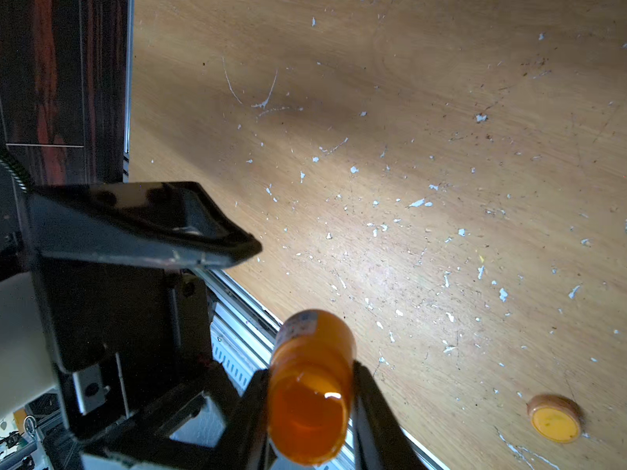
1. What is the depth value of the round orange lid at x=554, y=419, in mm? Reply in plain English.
The camera is separated from the round orange lid at x=554, y=419 by 233 millimeters.
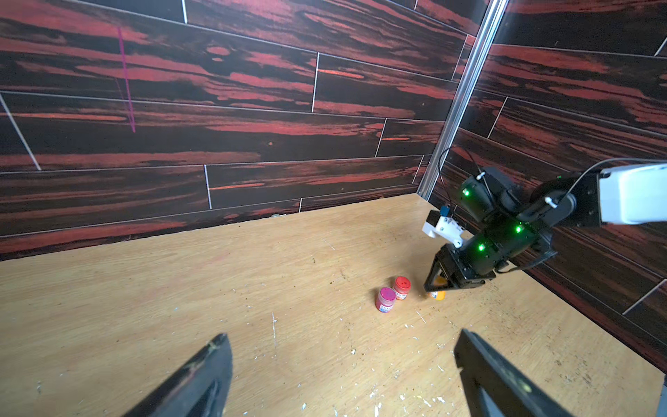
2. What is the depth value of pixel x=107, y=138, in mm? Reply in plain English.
The camera is separated from pixel x=107, y=138 by 377 millimeters.
